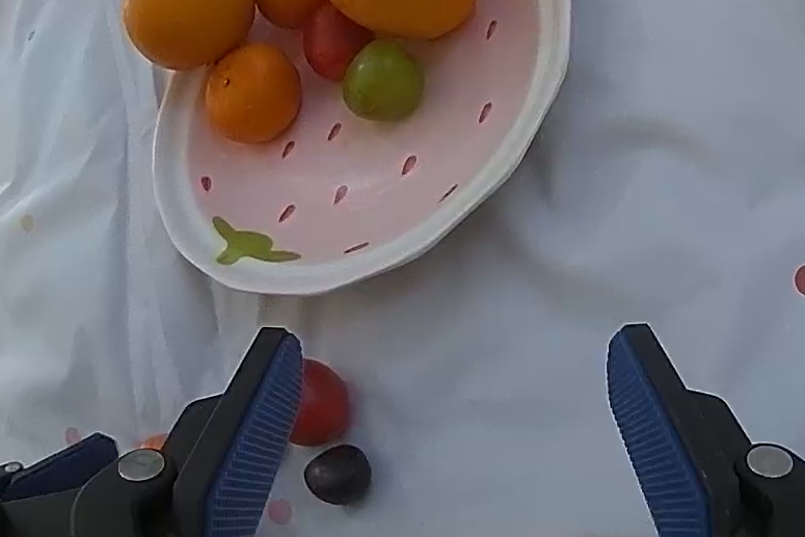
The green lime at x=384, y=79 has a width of 3.1 cm.
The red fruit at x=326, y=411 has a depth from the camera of 20.5 cm.
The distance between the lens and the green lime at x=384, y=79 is 24.5 cm.
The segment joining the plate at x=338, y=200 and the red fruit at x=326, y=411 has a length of 8.6 cm.
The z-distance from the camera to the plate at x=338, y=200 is 25.5 cm.
